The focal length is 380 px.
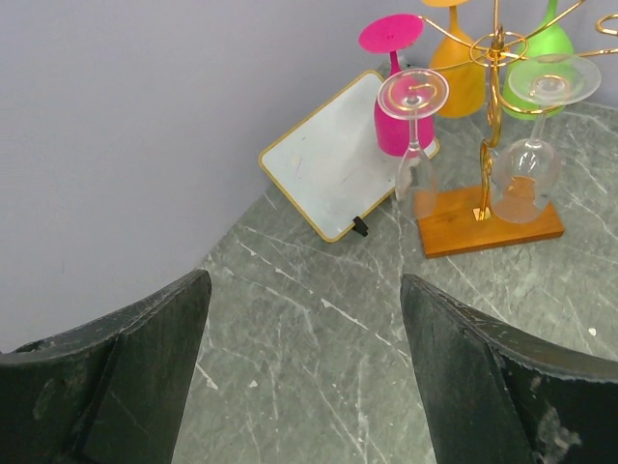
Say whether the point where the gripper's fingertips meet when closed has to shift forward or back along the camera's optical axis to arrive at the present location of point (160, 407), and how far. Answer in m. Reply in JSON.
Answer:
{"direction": "back", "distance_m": 0.041}

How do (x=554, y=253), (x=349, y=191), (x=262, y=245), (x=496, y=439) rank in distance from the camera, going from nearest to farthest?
(x=496, y=439) → (x=554, y=253) → (x=349, y=191) → (x=262, y=245)

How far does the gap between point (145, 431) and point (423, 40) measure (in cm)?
100.6

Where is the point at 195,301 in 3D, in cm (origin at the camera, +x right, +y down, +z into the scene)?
(-4.0, 2.4, 13.4)

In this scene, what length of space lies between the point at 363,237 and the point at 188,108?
0.376 meters

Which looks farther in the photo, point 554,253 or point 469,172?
point 469,172

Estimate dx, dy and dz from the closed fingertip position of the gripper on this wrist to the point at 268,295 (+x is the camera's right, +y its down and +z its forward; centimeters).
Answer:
(-7.3, 9.2, 54.5)

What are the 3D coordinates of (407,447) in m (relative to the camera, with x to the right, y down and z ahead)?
(0.135, 0.286, 0.504)

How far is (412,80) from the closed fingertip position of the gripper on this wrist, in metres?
0.322

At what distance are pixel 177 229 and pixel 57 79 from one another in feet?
1.012

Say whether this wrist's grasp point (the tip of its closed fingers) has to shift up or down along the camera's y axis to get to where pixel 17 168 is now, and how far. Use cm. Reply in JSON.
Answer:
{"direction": "up", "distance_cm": 10.4}

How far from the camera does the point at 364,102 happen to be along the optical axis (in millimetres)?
728

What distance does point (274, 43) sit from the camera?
692 millimetres

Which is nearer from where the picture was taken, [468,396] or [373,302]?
[468,396]

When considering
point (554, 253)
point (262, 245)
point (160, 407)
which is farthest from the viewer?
point (262, 245)

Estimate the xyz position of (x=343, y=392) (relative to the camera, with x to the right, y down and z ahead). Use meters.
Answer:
(0.053, 0.238, 0.566)

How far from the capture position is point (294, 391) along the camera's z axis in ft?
1.931

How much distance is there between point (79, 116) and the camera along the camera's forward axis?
50.9 cm

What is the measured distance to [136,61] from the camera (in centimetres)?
53.2

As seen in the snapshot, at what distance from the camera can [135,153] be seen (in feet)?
1.932

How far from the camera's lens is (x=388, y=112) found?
15.45 inches

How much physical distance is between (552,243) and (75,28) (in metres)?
0.740

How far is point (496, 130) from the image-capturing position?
1.496ft

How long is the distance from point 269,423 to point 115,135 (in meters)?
0.490

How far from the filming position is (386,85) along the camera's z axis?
0.401 m

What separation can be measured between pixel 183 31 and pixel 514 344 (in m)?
0.626

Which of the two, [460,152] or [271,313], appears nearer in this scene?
[271,313]
